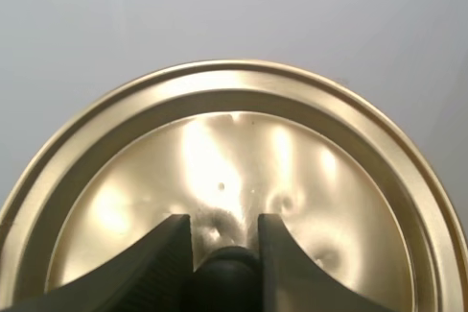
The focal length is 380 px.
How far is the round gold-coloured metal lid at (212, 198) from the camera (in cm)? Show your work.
Physical size: about 15.8 cm
Edge pixels: (21, 178), (459, 224)
Size in the image = sqrt((459 - 21)^2 + (224 - 178)^2) = 440 px
Distance = focal length * physical size / size in the image = 380 * 15.8 / 440 = 13.6 cm
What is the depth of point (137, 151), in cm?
14.9
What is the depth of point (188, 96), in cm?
14.7
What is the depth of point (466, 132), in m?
0.576
